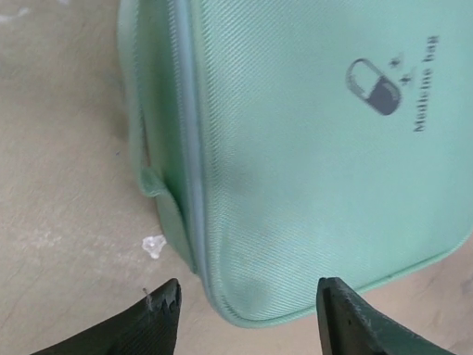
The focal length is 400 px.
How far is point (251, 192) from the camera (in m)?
0.19
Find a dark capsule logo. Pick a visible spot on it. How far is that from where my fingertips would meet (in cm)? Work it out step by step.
Where the fingertips would meet: at (256, 286), depth: about 14.8 cm
Dark capsule logo: at (371, 85), depth: about 20.4 cm
Ahead = object depth - fingertip depth = 20.4 - 14.8 = 5.6 cm
Right of the fingertips: about 5.6 cm
Down from the fingertips: about -9.3 cm
Total distance = sqrt(ahead^2 + right^2 + down^2) = sqrt(5.6^2 + 5.6^2 + (-9.3)^2) = 12.2 cm
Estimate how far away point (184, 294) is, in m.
0.29
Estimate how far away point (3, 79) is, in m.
0.20
